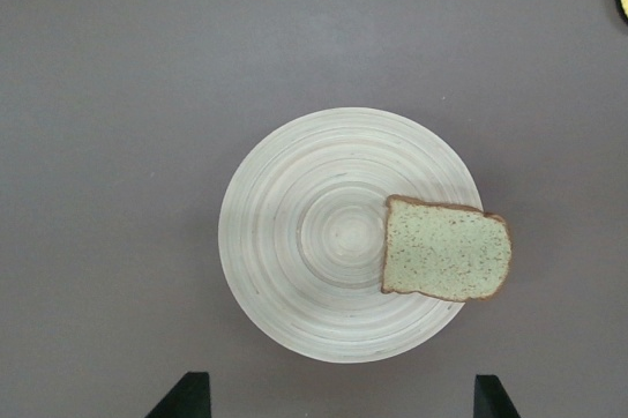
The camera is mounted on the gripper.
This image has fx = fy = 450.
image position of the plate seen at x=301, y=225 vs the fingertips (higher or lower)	Higher
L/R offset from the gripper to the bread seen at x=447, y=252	Right: 93 millimeters
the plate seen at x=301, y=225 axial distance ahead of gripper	361 millimeters
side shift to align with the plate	Left: 73 millimeters
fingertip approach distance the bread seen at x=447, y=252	337 millimeters
